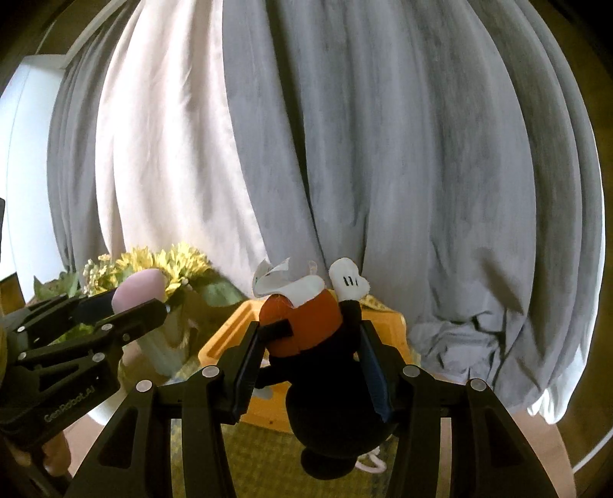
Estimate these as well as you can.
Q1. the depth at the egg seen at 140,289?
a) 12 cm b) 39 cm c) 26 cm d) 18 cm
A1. a

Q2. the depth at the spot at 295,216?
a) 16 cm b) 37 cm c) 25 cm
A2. b

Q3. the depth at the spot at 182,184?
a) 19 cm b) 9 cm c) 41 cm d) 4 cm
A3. c

